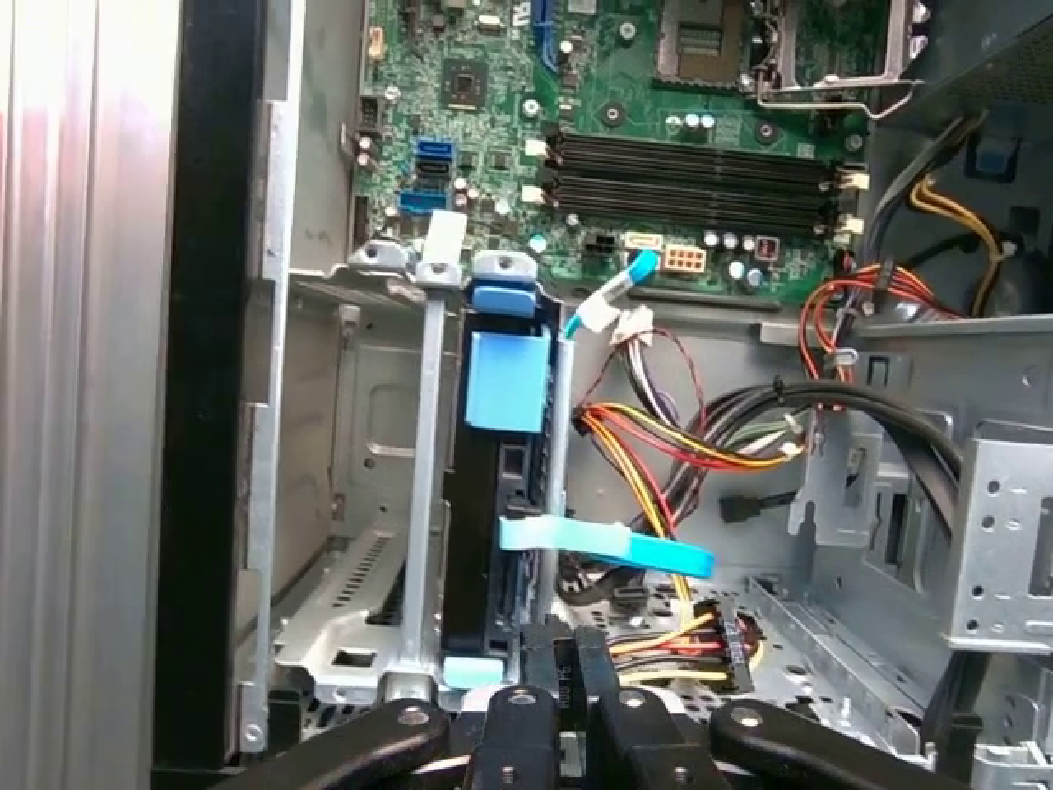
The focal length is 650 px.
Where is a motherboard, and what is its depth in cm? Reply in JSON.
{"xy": [594, 132], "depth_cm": 31.0}
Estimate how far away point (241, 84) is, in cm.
15.4
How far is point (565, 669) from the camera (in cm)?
14.0
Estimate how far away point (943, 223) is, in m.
0.33
